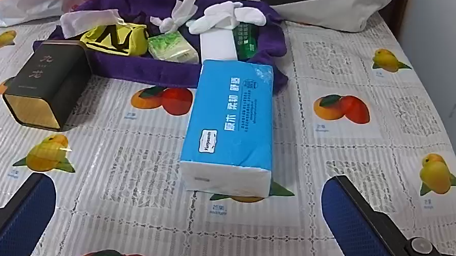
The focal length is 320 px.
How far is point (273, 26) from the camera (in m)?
0.475
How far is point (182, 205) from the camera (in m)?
0.304
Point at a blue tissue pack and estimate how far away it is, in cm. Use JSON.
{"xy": [230, 124], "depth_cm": 30.8}
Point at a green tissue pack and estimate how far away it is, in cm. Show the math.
Location: (173, 48)
Edge pixels: (147, 44), (193, 47)
Size in the image = √((193 − 147)² + (47 − 44)²) = 46 px
True size ≈ 7.1 cm
Depth = focal length × true size / size in the image = 320 × 7.1 / 46 = 49.4 cm
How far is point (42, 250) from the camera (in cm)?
26.4
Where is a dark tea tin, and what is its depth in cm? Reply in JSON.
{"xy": [46, 91], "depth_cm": 35.6}
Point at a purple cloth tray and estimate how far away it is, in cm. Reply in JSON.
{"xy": [142, 71], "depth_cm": 43.8}
